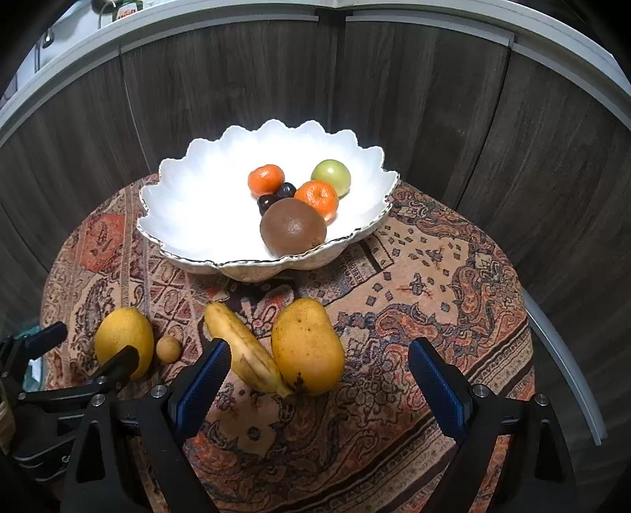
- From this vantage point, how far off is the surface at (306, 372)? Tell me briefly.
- The distance from the camera to the surface at (306, 372) is 5.7 inches.
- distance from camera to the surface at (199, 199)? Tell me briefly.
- From the viewpoint of this photo, the surface at (199, 199) is 10.9 inches away.
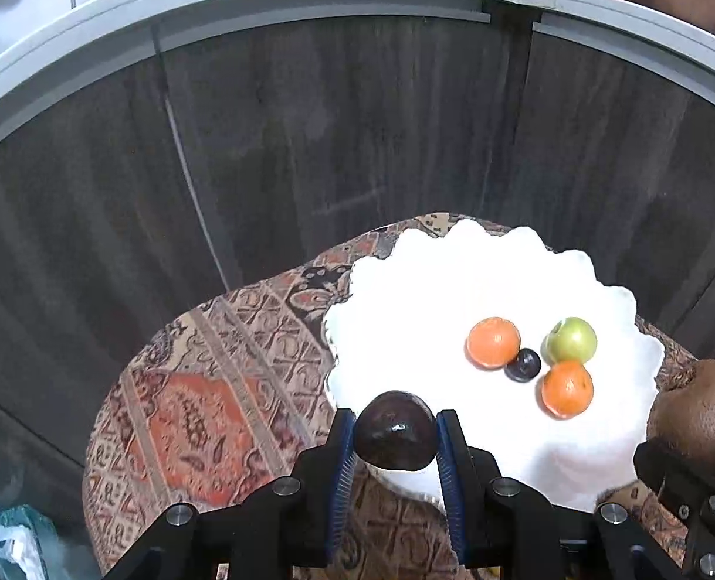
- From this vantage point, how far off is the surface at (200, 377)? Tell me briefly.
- The distance from the camera to the surface at (200, 377) is 12.2 inches.
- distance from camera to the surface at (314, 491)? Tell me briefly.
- From the viewpoint of this photo, the surface at (314, 491) is 3.0 inches away.
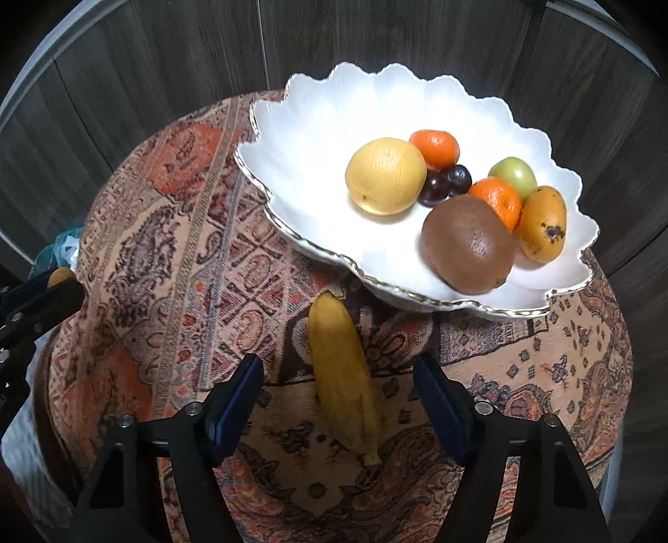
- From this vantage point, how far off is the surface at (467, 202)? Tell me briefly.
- The distance from the camera to the surface at (467, 202) is 5.2 inches.
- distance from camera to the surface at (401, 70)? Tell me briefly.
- From the viewpoint of this photo, the surface at (401, 70) is 8.0 inches away.
